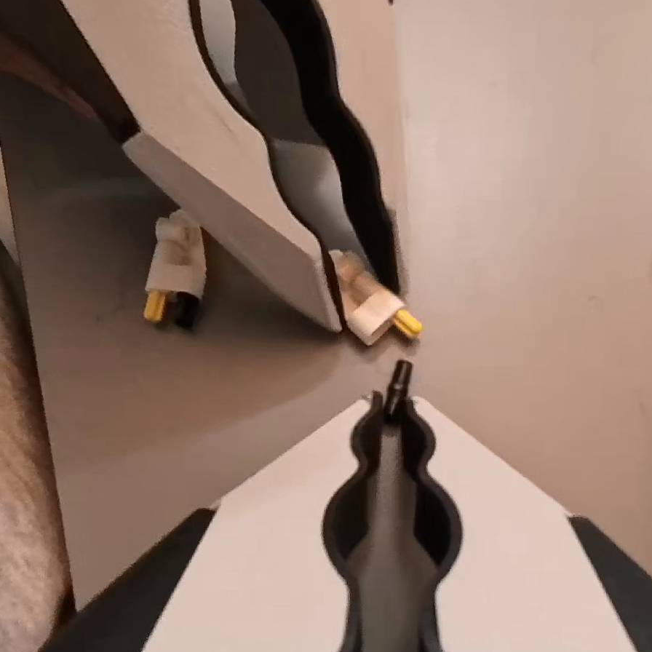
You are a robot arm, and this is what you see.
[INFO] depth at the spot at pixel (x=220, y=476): 151 mm
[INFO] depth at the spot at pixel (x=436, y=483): 96 mm
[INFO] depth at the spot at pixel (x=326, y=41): 144 mm
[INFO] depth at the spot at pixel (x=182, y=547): 85 mm
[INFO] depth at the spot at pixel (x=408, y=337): 164 mm
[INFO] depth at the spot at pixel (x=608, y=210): 176 mm
